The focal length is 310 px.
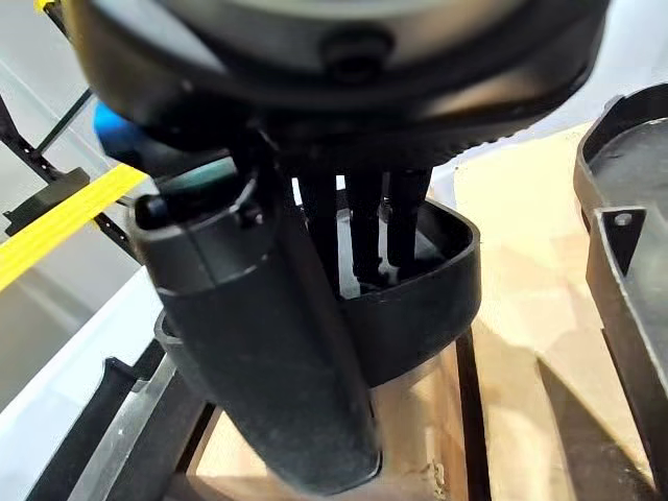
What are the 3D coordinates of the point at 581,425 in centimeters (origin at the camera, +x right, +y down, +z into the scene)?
(9.0, 6.0, 11.4)

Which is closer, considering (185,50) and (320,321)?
(185,50)

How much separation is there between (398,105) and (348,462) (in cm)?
8.2

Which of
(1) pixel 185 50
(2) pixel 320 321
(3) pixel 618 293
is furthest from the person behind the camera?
(3) pixel 618 293

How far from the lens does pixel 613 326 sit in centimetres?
9.9

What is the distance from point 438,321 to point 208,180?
6.9 centimetres

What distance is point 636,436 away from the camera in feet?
0.34

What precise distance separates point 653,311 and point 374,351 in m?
0.12

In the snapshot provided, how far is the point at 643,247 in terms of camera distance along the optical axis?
5.51 inches

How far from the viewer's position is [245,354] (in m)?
0.06

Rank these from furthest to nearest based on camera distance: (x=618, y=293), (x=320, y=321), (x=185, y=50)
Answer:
(x=618, y=293) → (x=320, y=321) → (x=185, y=50)

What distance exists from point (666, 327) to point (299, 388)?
5.42 inches

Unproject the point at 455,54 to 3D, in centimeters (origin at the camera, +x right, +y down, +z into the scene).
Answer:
(1.8, -3.1, 4.7)

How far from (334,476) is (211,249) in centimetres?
6.8

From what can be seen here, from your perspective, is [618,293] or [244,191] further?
[618,293]

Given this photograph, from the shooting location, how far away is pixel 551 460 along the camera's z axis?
111 mm

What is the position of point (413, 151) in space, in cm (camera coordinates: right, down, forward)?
(1.7, -2.3, 6.6)

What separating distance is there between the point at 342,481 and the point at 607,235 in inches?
4.47

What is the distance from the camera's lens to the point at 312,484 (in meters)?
0.08

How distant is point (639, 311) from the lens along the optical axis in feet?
0.28

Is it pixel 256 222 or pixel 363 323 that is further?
pixel 363 323

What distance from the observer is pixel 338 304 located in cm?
7.7

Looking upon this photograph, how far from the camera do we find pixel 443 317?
89 mm
